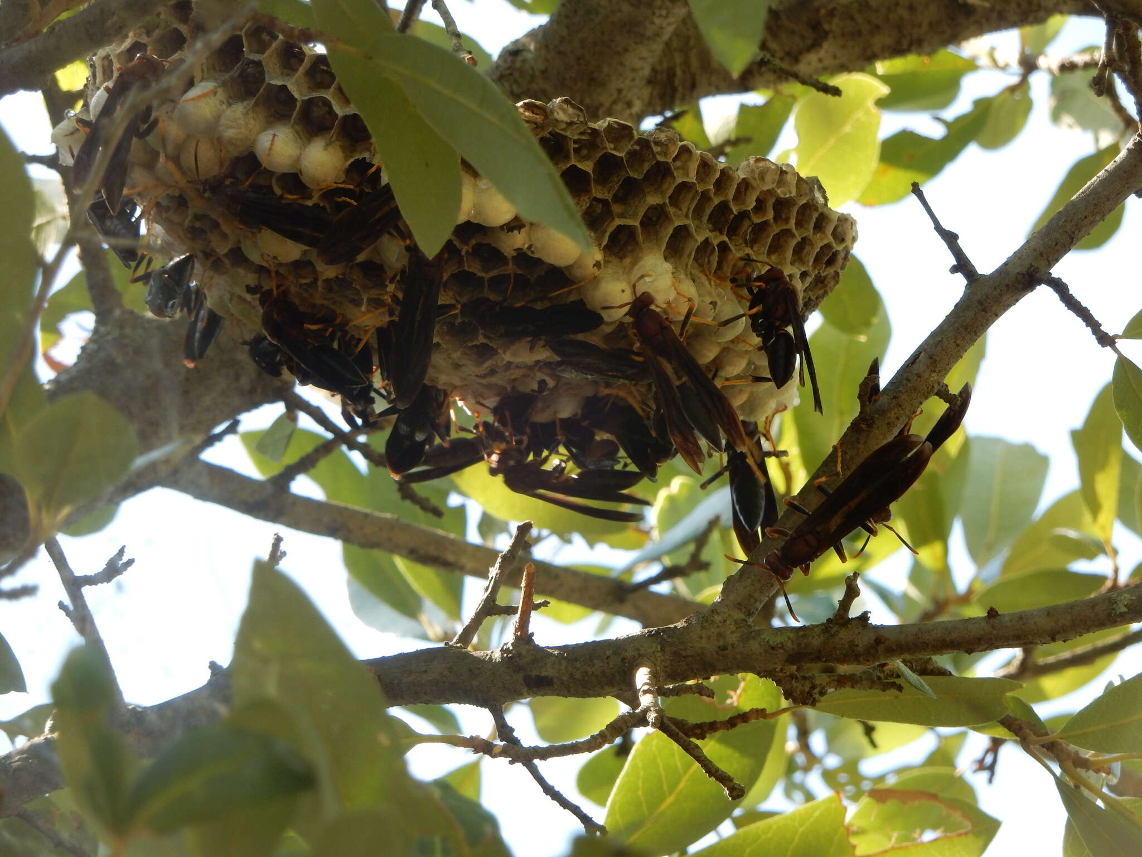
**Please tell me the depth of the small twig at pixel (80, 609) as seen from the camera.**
18.3cm

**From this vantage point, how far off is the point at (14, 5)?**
18.5cm

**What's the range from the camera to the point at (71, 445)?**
14.1cm

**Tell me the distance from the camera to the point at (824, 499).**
18.1cm

